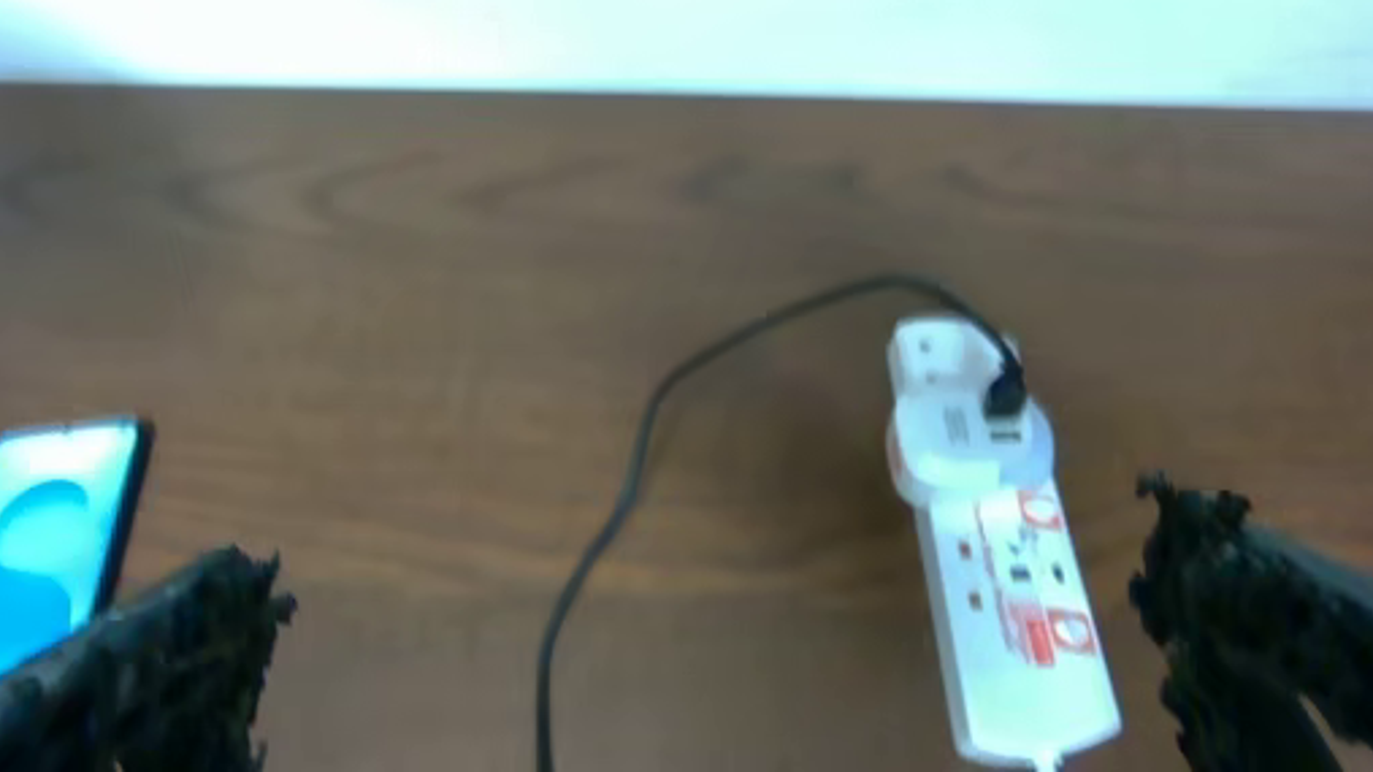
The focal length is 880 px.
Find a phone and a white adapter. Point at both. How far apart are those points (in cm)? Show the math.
Phone: pixel (33, 567), depth ≈ 39.8 cm
White adapter: pixel (970, 459), depth ≈ 38.1 cm
Difference across the image ≈ 42.5 cm
Depth difference = 39.8 - 38.1 = 1.7 cm
Straight-line distance = √(difference across the image² + depth difference²) = √(42.5² + 1.7²) = 42.5 cm
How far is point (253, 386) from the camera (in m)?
0.469
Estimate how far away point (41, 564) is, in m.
0.399
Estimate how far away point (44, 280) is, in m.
0.511
